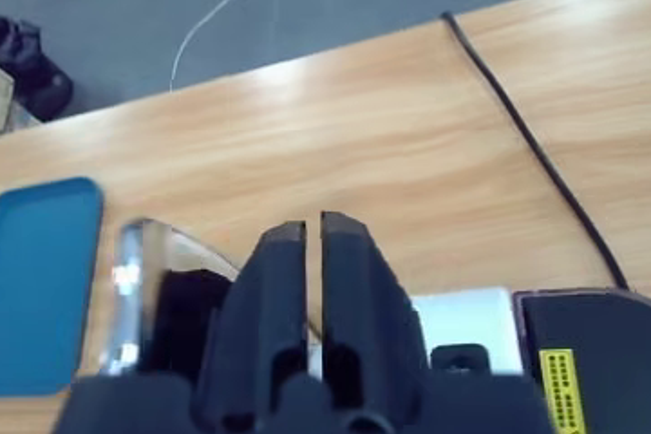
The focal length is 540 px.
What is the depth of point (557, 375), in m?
0.23
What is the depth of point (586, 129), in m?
0.43
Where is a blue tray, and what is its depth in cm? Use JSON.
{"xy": [28, 292], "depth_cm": 58.3}
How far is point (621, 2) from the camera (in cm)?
45.0
